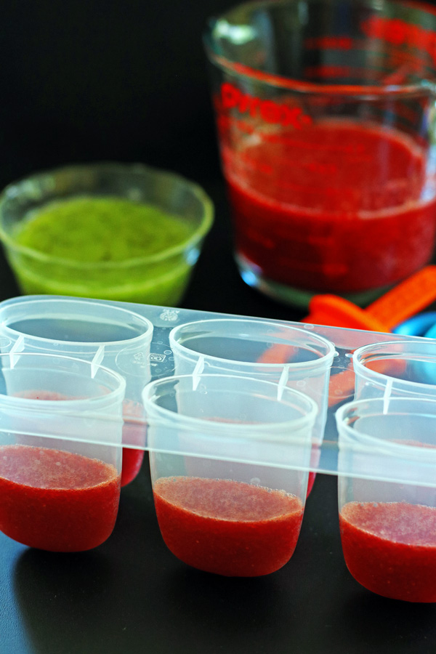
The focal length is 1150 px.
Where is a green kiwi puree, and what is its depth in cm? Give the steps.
Location: (105, 248)
Opposite edges: (16, 242), (190, 261)
Size in pixels = sqrt((190 - 16)**2 + (261 - 242)**2) = 175 px
Physical size ~ 8.2 cm
Distance from the camera = focal length * physical size / size in pixels = 1150 * 8.2 / 175 = 53.9 cm
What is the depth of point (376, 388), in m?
0.378
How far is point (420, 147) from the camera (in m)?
0.510
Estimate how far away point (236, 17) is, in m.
0.532
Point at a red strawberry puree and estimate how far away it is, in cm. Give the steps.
Location: (227, 525)
Opposite edges: (156, 509), (297, 539)
Size in pixels = sqrt((297 - 156)**2 + (539 - 509)**2) = 144 px
Physical size ~ 4.7 cm
Distance from the camera = focal length * physical size / size in pixels = 1150 * 4.7 / 144 = 37.5 cm
